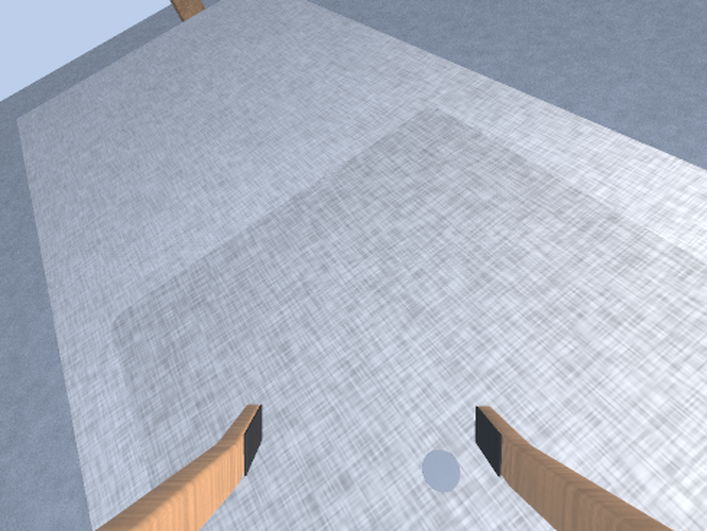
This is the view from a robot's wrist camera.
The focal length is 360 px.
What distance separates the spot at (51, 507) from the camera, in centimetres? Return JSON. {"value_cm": 120.6}
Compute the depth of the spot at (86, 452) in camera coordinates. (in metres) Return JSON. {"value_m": 0.286}
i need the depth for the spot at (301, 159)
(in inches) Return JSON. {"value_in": 16.4}
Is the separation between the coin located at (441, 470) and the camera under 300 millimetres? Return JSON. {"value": true}
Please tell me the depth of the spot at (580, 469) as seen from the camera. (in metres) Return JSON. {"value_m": 0.211}
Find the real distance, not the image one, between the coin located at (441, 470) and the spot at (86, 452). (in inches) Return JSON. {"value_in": 11.0}
